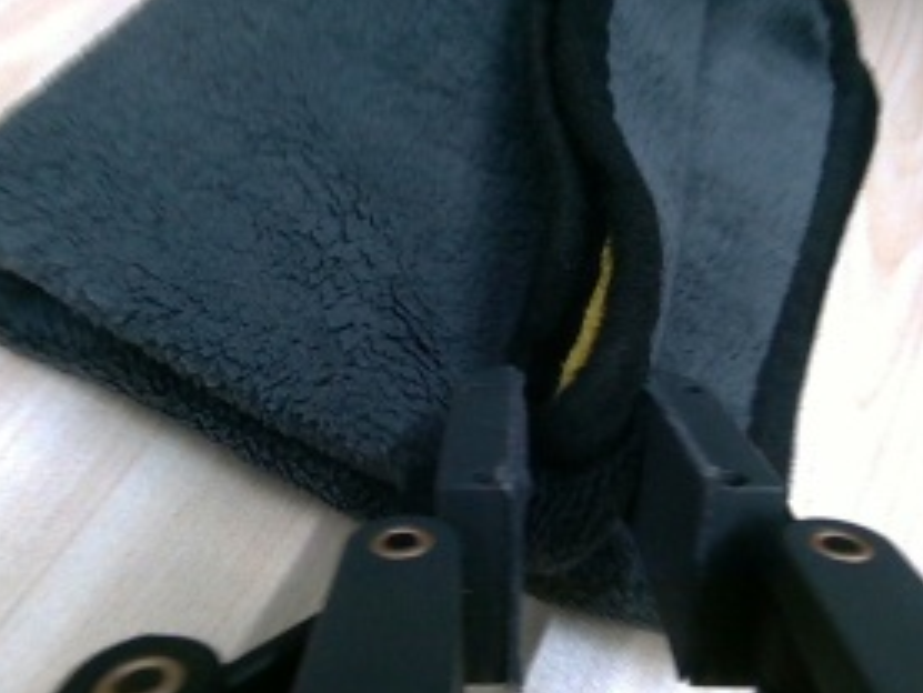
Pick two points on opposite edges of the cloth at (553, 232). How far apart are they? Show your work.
Real span: about 14.8 cm
Edges: (102, 41), (807, 340)
Span in the image = sqrt((807 - 102)^2 + (340 - 41)^2) = 766 px
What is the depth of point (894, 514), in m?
0.150
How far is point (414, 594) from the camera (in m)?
0.062
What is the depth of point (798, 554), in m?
0.066
